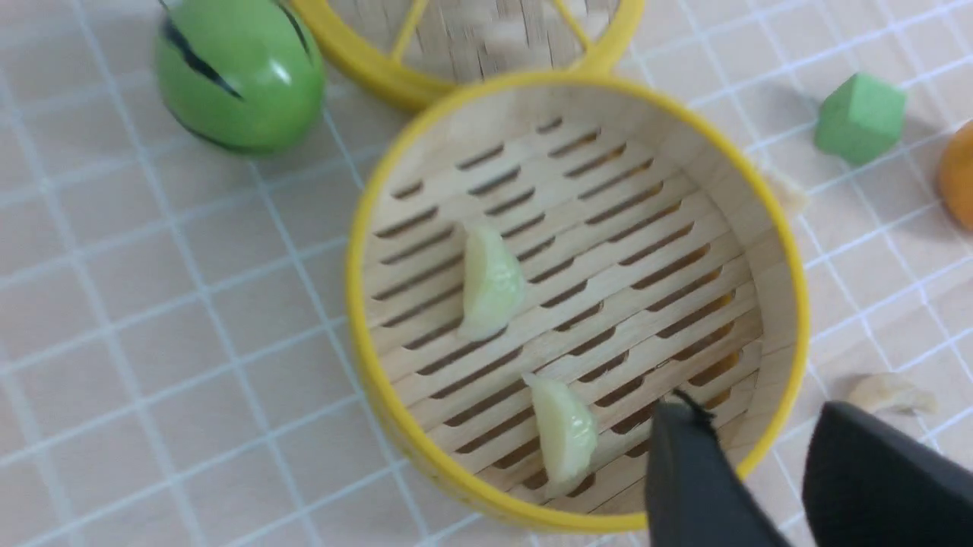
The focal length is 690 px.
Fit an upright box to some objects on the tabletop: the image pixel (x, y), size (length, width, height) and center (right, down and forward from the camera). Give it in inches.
1. green block: [862, 119], [1.5, 1.5, 1.4], [8.8, -3.6, 16.5] in

